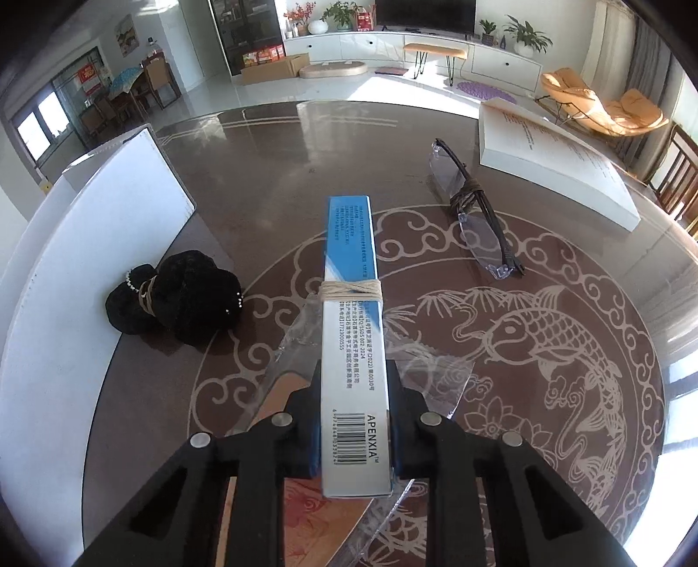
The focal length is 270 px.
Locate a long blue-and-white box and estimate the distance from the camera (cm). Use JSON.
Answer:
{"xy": [353, 332], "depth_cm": 10.4}

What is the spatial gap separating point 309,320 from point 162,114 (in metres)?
4.007

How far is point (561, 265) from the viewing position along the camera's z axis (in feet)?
0.534

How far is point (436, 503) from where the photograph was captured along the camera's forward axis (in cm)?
4.7

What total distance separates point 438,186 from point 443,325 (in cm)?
12.6

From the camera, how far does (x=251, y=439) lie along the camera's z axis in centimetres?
6.7

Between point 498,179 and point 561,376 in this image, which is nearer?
point 561,376

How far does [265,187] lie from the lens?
22.9 cm

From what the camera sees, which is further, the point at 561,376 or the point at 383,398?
the point at 561,376

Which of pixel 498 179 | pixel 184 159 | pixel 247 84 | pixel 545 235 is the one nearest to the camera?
pixel 545 235

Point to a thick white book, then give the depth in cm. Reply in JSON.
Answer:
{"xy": [555, 166], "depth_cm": 18.6}

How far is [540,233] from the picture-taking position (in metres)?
0.178

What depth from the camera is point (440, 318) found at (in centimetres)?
15.3

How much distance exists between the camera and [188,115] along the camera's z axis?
1.871 meters

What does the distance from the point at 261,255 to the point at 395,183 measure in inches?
4.88

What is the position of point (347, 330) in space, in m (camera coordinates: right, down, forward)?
(-0.002, 0.012, 0.105)

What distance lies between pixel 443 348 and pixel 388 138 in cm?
22.7

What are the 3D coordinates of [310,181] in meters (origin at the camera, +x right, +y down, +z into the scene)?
(-0.038, -0.106, 0.224)

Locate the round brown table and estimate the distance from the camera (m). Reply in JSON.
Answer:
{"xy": [545, 341], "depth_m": 0.139}

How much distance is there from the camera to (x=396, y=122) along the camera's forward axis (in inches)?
10.58
